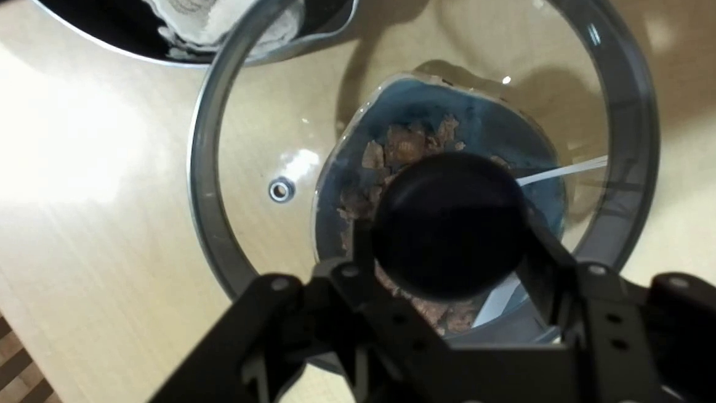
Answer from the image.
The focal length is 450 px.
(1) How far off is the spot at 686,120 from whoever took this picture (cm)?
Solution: Around 35 cm.
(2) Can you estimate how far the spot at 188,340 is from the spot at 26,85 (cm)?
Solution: Around 21 cm.
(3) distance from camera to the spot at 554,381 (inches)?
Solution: Around 3 in.
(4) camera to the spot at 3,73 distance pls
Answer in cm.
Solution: Around 30 cm.
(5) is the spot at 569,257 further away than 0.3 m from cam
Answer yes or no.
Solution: No.
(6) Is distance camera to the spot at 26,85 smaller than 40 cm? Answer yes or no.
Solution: Yes.
